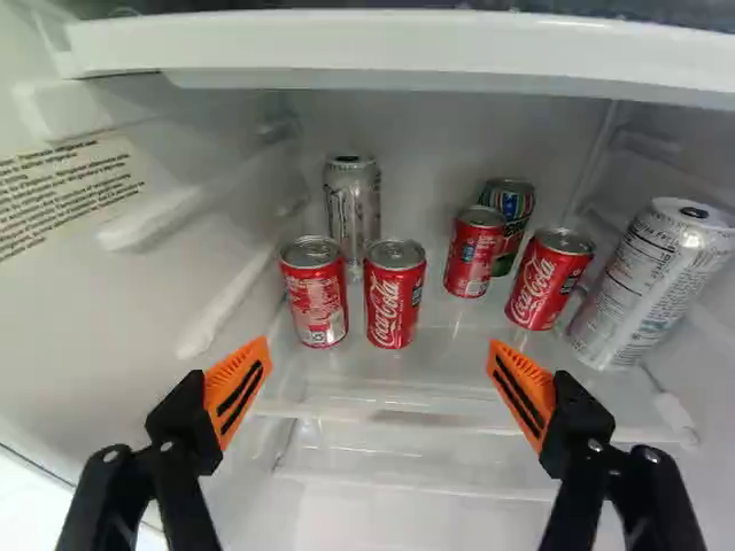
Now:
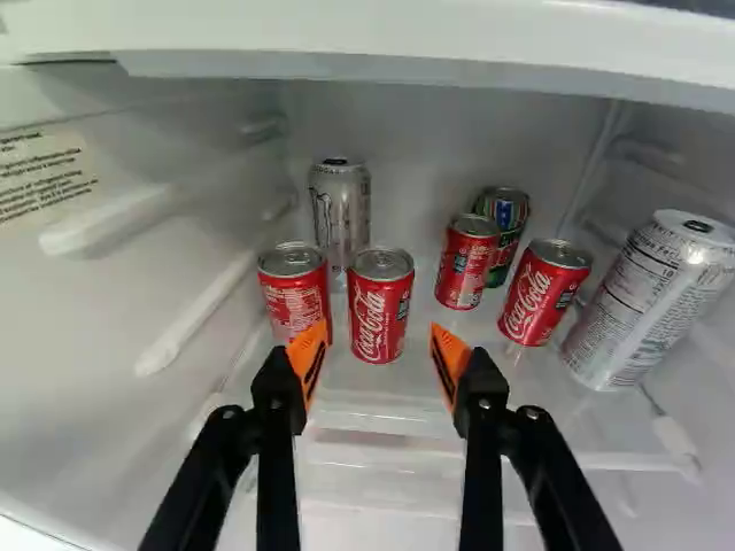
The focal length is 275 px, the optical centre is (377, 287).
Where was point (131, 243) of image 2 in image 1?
[172, 239]
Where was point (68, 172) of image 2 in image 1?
[119, 176]
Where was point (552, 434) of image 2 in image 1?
on the gripper
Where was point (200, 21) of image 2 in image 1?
[251, 43]
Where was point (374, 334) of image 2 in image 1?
[389, 321]
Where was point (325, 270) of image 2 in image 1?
[342, 261]
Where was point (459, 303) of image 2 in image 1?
[467, 291]
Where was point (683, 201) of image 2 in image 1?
[682, 188]
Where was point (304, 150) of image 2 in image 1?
[315, 148]
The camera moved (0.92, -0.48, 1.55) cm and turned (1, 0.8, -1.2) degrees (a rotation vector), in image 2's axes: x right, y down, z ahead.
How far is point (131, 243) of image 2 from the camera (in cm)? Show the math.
Same point in image 1: (172, 239)
Lens distortion: small
With the camera's turn undone = (172, 239) rotated by (-1, -0.8, 1.2) degrees = (168, 239)
Shift in x = 168 − 131 = 37 px
Pixels from centre = 168 − 377 = -209 px
Depth = (focal length × move right − pixels from centre × move ahead) ÷ shift = (275 × 0.92 − (-209) × 1.55) ÷ 37 = (253 − (-323.95)) ÷ 37 = 576.95 ÷ 37 = 15.6 cm
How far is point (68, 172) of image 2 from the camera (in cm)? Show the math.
Same point in image 1: (119, 176)
Lens distortion: too large to triangulate
Estimated depth ≈ 11.6 cm
